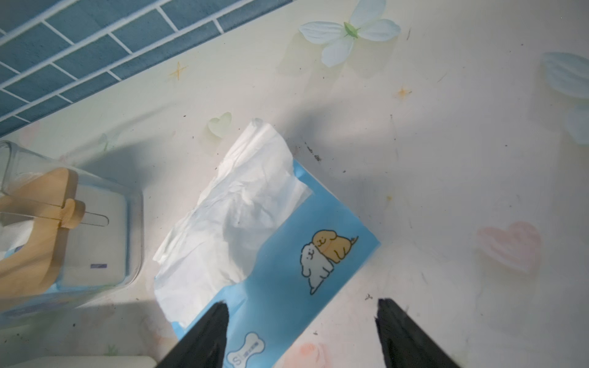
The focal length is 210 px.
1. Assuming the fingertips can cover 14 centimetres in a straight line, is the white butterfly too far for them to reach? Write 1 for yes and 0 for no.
1
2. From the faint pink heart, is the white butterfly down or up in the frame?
Up
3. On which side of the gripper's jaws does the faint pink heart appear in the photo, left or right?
Right
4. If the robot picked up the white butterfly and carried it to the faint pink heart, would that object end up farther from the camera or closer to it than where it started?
Closer
